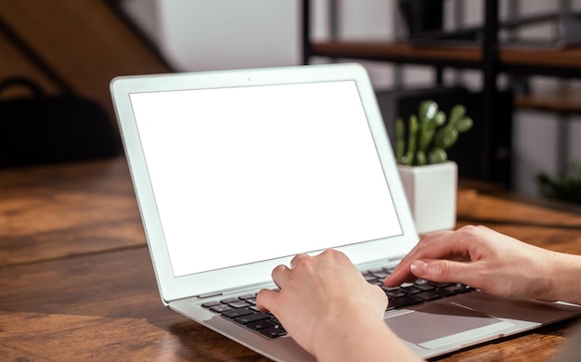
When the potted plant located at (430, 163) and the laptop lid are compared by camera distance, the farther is the potted plant.
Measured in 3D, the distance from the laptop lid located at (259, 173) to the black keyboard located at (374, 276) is 17 cm.
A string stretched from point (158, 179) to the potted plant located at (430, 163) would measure 46 cm.
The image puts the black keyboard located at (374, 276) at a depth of 133 cm.
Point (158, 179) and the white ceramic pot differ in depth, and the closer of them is point (158, 179).
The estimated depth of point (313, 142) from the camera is 142 cm.
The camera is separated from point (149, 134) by 132 cm.
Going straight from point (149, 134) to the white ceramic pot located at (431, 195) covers 44 cm.
